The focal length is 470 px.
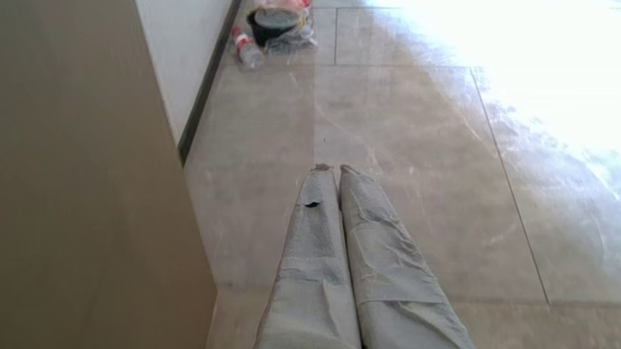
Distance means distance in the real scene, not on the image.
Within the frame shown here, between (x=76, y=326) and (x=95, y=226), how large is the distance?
7.0 cm

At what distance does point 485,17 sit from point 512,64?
1.022ft

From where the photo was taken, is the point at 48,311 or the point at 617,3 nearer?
the point at 48,311

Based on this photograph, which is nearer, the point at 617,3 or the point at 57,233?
the point at 57,233

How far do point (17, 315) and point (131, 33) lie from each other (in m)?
0.300

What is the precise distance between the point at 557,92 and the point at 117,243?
132.3 centimetres

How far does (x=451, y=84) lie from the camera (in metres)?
1.391

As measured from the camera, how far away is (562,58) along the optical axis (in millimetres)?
1489

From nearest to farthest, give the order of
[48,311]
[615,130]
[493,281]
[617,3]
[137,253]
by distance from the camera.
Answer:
[48,311], [137,253], [493,281], [615,130], [617,3]

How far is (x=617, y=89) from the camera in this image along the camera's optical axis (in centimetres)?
135.9

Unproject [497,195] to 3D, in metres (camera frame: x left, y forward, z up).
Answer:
(-0.412, 1.060, -0.049)

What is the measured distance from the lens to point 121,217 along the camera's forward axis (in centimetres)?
37.4

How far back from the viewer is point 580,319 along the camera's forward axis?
0.831 meters

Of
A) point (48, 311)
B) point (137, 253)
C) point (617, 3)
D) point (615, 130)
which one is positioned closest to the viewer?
point (48, 311)

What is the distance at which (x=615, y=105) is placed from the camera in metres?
1.307

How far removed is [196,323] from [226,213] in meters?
0.347

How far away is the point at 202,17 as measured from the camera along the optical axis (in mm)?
1345

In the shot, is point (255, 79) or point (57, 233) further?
point (255, 79)

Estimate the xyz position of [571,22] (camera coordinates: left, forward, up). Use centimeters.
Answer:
(-88.0, 166.4, 51.4)

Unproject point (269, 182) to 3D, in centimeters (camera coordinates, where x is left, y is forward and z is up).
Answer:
(9.5, 109.6, -2.1)

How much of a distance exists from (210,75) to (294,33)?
31.0cm

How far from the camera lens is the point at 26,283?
0.248m

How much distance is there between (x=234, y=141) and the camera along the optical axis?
1.213m
